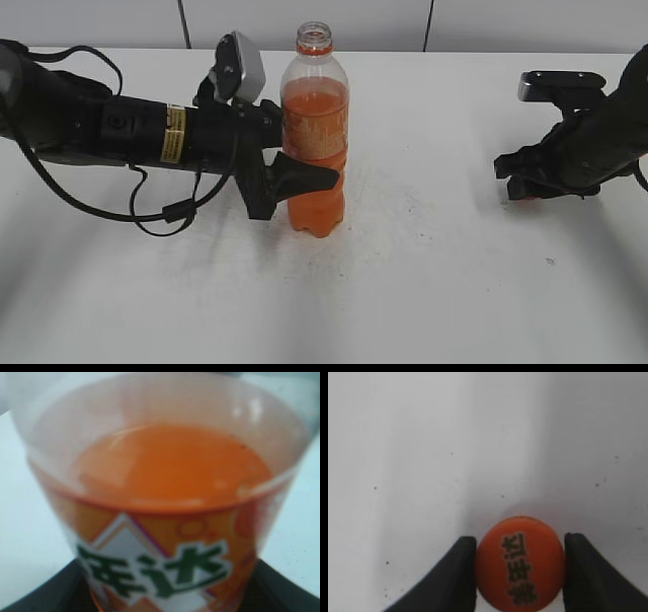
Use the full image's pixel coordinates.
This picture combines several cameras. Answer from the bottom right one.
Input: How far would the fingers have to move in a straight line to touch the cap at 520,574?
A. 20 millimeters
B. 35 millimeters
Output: A. 20 millimeters
